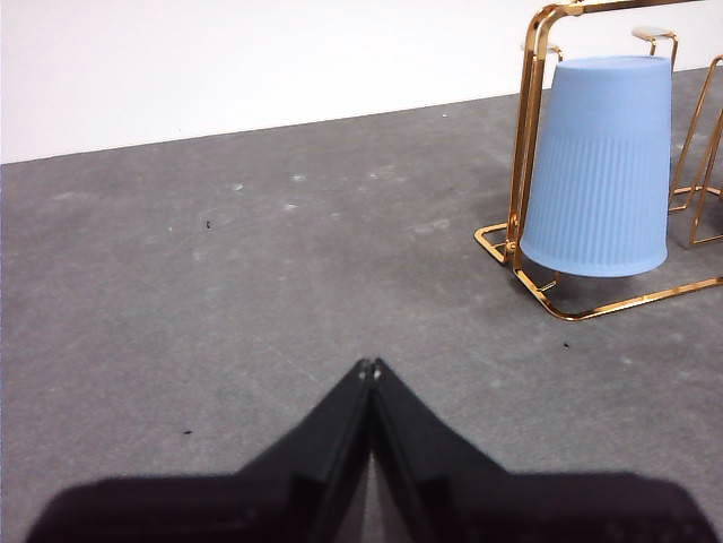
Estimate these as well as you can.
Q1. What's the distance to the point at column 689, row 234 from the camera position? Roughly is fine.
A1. 0.40 metres

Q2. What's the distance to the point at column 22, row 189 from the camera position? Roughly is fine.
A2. 0.58 metres

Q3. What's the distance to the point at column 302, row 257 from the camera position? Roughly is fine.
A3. 0.41 metres

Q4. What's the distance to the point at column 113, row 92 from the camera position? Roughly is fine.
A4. 0.64 metres

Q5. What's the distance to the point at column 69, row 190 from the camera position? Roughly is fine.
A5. 0.56 metres

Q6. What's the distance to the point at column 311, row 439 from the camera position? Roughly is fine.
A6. 0.09 metres

